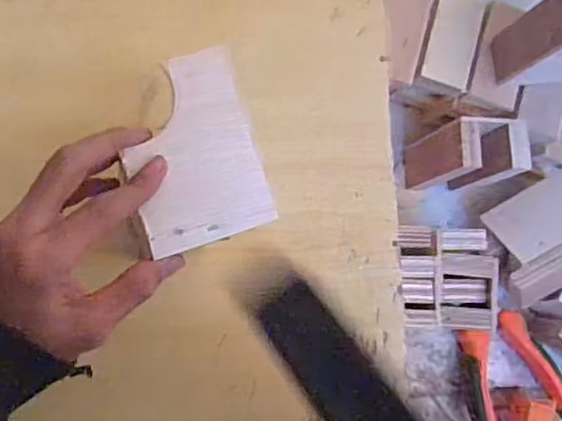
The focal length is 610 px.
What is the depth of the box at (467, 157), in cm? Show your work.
Edges: (403, 161), (530, 143)
Real size ≈ 11.5 cm
Size in the image = √((530 − 403)² + (161 − 143)²) = 128 px
Depth = focal length × real size ÷ size in the image = 610 × 11.5 ÷ 128 = 54.8 cm
